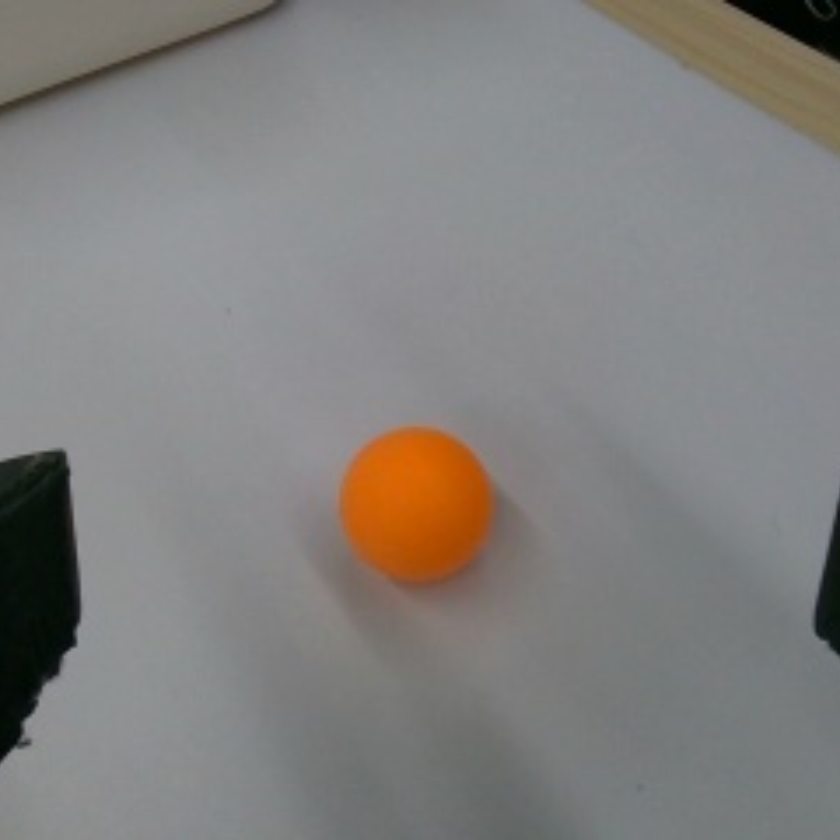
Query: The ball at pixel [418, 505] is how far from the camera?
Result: 18.3 cm
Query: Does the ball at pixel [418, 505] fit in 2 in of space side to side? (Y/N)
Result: Y
